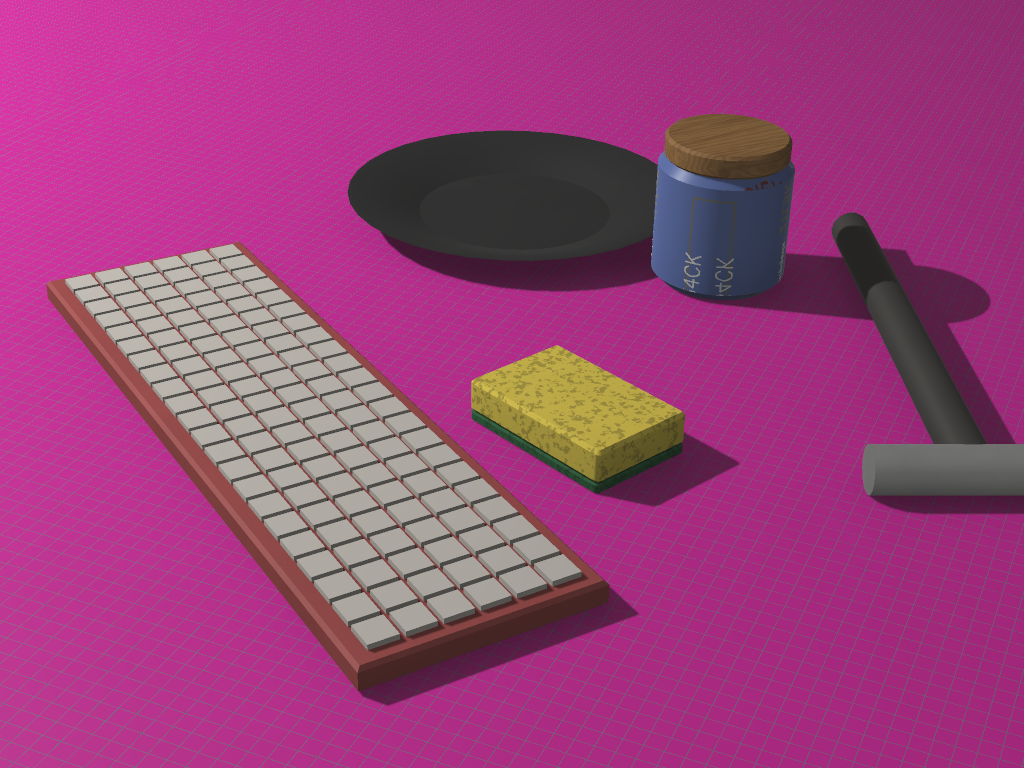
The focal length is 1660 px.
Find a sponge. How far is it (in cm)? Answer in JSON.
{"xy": [577, 418], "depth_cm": 87.7}
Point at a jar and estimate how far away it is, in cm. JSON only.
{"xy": [722, 206], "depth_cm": 102.5}
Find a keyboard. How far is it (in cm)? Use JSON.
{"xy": [323, 465], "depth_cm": 84.8}
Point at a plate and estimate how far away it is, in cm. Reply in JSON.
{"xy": [509, 195], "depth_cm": 119.4}
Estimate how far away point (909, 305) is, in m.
1.008
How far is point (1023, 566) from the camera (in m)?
0.813
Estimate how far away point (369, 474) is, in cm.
84.1
